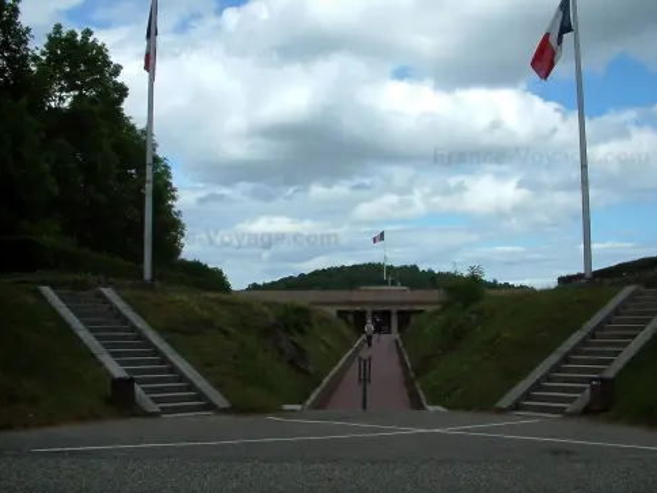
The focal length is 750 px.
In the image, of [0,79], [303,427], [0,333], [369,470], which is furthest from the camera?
[0,79]

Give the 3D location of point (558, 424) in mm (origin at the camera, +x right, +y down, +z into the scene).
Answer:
(4237, 3275, 13817)

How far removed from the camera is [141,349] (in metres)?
18.3

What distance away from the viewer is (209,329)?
20551 mm

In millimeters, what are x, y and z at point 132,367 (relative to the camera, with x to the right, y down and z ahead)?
(-4416, 2722, 17261)

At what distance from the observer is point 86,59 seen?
4377 centimetres

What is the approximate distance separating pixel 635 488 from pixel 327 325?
3505 centimetres

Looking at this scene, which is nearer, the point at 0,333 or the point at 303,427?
the point at 303,427

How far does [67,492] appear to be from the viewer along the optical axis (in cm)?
772

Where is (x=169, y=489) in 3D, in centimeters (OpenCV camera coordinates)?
(-164, 250, 788)

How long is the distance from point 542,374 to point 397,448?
285 inches

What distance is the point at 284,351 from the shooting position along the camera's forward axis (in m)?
22.3

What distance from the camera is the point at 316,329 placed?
3470cm

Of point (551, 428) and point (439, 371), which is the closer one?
point (551, 428)

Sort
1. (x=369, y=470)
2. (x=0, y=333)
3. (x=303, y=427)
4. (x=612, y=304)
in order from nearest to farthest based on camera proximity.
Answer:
(x=369, y=470) → (x=303, y=427) → (x=0, y=333) → (x=612, y=304)

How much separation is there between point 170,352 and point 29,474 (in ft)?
31.1

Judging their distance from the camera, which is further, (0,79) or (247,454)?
(0,79)

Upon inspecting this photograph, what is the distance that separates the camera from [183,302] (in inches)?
864

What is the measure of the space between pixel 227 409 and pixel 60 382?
3.37 m

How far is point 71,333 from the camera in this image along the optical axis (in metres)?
17.9

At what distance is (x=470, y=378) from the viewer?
61.5 feet

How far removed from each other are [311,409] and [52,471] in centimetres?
1039

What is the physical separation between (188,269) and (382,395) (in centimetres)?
1783
